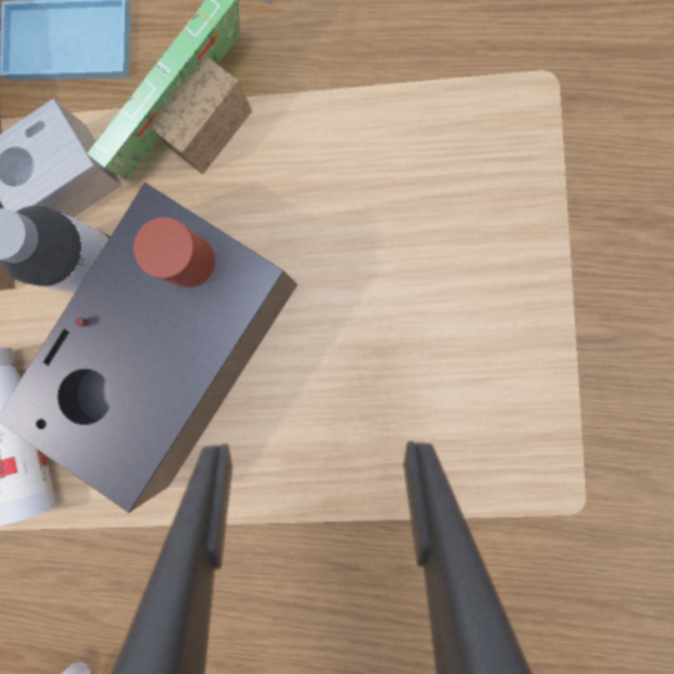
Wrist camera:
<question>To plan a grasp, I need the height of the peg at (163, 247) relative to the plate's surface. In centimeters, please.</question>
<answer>4.6 cm</answer>
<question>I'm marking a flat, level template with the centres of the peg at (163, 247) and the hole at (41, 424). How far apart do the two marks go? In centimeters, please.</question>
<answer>14.3 cm</answer>
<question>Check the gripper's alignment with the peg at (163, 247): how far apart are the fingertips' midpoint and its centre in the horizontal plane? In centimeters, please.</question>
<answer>13.1 cm</answer>
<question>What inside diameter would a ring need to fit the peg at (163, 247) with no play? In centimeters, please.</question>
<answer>3.4 cm</answer>
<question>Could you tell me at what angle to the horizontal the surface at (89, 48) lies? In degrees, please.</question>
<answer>0°</answer>
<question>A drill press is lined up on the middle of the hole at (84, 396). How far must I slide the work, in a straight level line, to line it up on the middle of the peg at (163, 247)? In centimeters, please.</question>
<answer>11.1 cm</answer>
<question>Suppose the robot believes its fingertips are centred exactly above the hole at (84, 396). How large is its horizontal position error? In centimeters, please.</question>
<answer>17.2 cm</answer>
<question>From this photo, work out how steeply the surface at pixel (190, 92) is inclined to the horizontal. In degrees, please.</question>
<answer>0°</answer>
